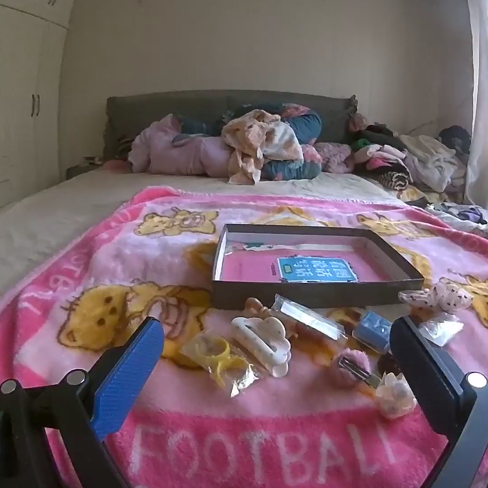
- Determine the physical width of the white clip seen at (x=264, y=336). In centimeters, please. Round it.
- 4 cm
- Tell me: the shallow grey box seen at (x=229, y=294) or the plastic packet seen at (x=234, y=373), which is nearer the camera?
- the plastic packet
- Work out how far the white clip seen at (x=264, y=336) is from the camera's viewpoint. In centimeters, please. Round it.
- 27 cm
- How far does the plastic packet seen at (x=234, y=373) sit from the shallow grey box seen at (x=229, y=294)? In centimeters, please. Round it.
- 12 cm
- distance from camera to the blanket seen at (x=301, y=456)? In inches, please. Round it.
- 7 in
